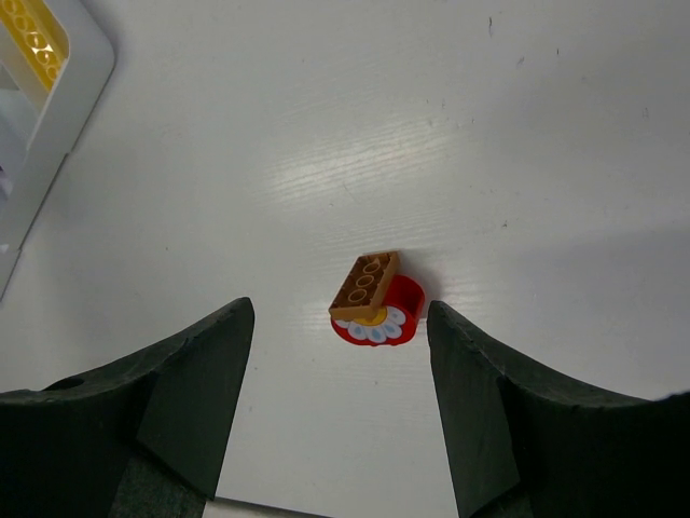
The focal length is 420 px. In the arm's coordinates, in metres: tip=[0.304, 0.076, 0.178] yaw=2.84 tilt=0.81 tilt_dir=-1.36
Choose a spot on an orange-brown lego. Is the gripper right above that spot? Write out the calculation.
Orange-brown lego: pixel (360, 296)
Going straight down, the gripper lands at: (458, 243)
Offset right in the picture ≈ -0.054 m
Offset up in the picture ≈ -0.034 m
Picture right, in the arm's axes = (cos(yaw), sin(yaw)) = (cos(2.84), sin(2.84)) = (-0.955, 0.297)
Picture up, in the arm's axes = (-sin(yaw), cos(yaw)) = (-0.297, -0.955)
Move = offset right * picture right + offset up * picture up = -0.054 * (-0.955, 0.297) + (-0.034) * (-0.297, -0.955) = (0.062, 0.016) m
New position = tip + move = (0.304, 0.076) + (0.062, 0.016) = (0.366, 0.092) m
Distance to move = sqrt(0.062^2 + 0.016^2) = 0.064 m
Lined up (within 0.02 m)? 0.064 >= 0.02, so no
